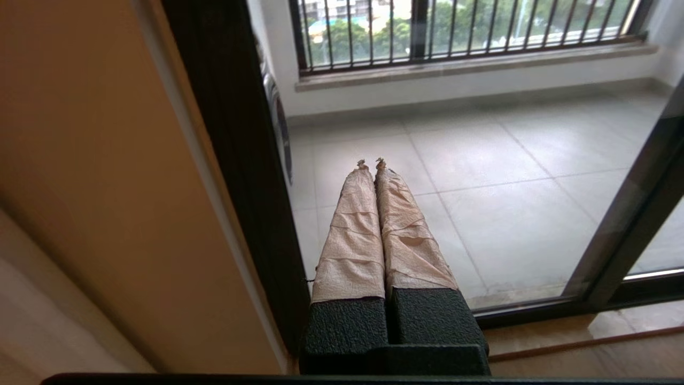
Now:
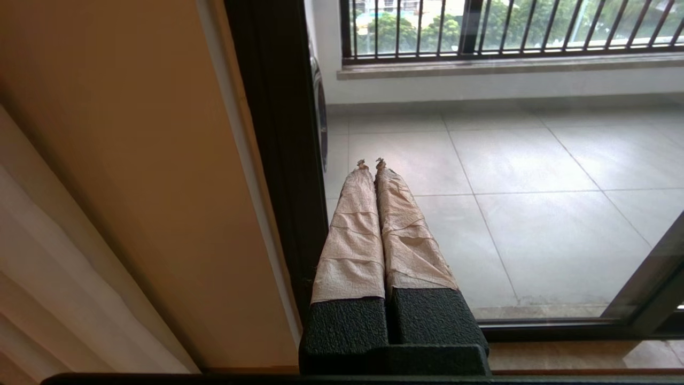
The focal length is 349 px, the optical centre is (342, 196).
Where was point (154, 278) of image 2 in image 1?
[126, 309]
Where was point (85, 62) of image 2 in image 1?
[34, 103]
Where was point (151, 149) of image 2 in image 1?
[112, 182]
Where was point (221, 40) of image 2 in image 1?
[174, 71]
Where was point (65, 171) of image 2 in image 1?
[21, 212]
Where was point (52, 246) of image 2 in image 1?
[13, 291]
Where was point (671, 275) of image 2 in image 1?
[615, 250]
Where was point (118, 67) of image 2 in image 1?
[70, 106]
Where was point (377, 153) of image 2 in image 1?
[341, 160]
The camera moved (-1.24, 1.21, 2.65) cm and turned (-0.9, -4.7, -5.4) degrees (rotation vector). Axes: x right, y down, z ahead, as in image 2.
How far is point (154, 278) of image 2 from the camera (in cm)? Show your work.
Same point in image 1: (126, 309)
Lens distortion: small
Without the rotation = (126, 309) rotated by (0.9, 4.7, 5.4) degrees = (156, 279)
Disparity in x = 156 − 154 = 2 px, too small to triangulate
Depth by eye ≈ 80.6 cm
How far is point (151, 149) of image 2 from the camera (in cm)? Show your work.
Same point in image 1: (112, 182)
Lens distortion: small
Without the rotation = (112, 182) rotated by (0.9, 4.7, 5.4) degrees = (153, 158)
Disparity in y = 158 − 149 = 9 px, too small to triangulate
Depth by eye ≈ 56.1 cm
